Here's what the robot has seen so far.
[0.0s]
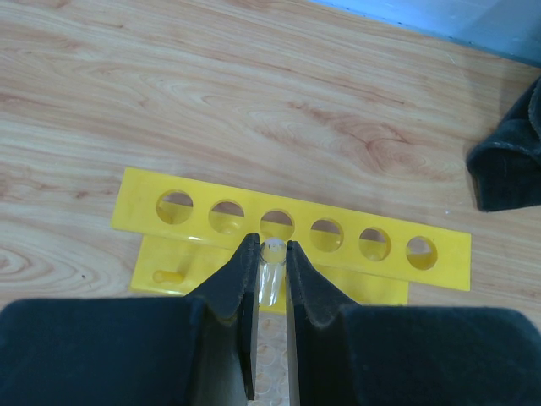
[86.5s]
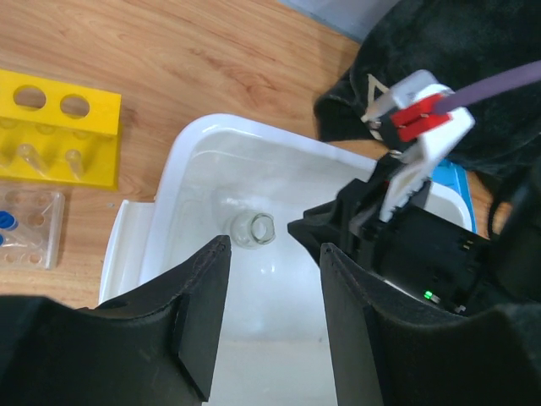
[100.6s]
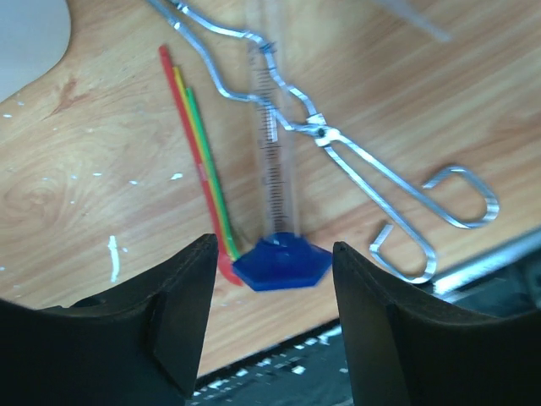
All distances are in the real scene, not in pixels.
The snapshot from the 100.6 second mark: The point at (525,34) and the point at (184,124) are 0.188m apart.
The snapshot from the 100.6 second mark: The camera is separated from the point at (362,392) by 0.091m.
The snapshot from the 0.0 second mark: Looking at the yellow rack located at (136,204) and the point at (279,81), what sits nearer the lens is the yellow rack located at (136,204).
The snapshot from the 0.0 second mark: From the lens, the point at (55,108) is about 0.295m away.
